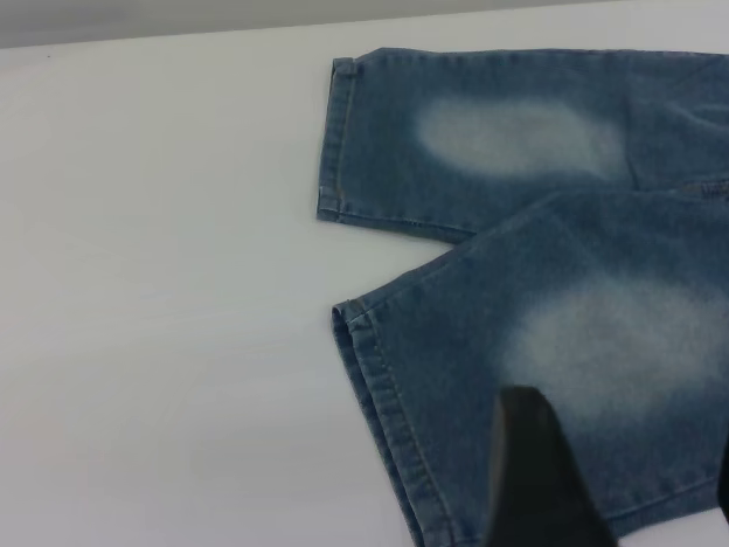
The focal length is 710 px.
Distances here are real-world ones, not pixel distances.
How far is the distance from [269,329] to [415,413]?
12.0cm

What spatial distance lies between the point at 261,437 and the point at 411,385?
0.105 meters

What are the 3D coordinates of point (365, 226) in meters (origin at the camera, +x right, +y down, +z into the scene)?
(0.000, -0.037, 0.562)

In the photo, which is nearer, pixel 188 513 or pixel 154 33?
pixel 188 513

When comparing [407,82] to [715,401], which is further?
[407,82]

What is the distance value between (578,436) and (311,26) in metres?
0.470

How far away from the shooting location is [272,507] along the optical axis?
43.2 cm

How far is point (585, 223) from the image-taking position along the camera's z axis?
0.548 metres

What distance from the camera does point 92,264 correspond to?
0.537 m

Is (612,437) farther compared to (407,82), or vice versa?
(407,82)

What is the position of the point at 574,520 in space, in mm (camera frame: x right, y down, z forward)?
(25, 29, 84)

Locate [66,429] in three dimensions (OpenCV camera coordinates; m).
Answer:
(-0.190, 0.100, 0.461)

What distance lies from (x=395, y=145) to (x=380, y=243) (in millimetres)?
104

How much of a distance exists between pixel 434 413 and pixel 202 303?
184 millimetres

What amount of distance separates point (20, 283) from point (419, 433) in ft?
1.011

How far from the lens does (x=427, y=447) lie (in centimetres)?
45.4

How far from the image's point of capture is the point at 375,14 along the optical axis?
748 millimetres

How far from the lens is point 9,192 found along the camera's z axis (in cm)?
57.8

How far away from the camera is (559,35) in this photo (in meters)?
0.701

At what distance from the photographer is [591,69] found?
0.664 metres

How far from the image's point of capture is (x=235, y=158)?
0.602 m
